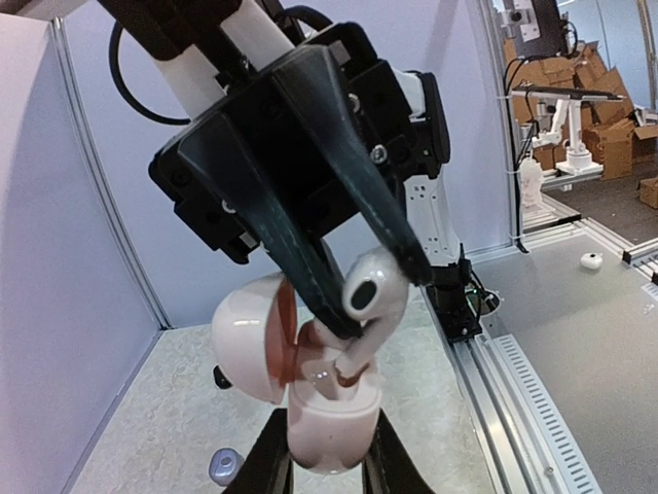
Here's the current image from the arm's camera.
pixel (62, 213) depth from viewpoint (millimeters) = 653
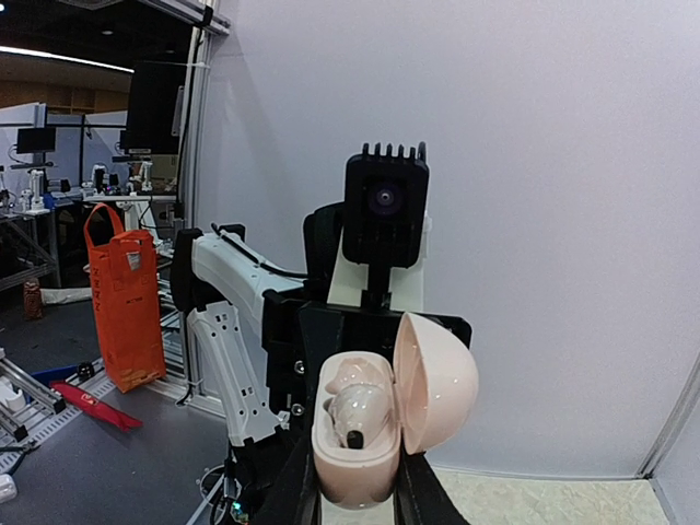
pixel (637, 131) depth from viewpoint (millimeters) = 441
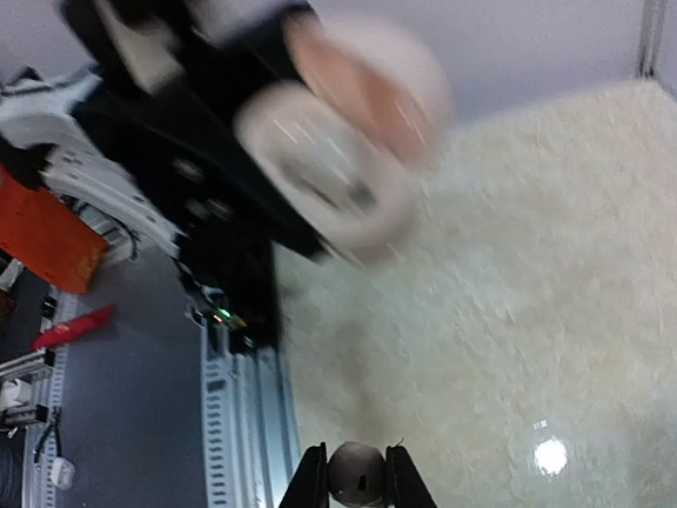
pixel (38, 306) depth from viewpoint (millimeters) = 2091
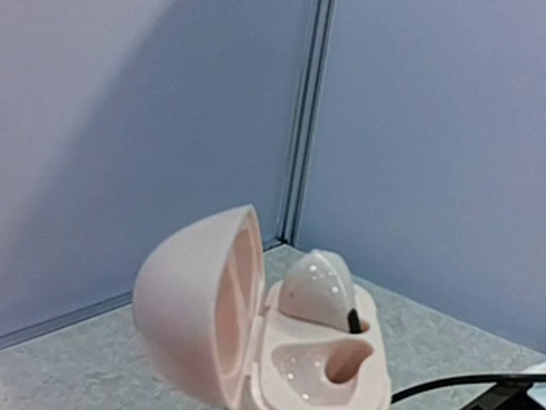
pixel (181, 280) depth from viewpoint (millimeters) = 77
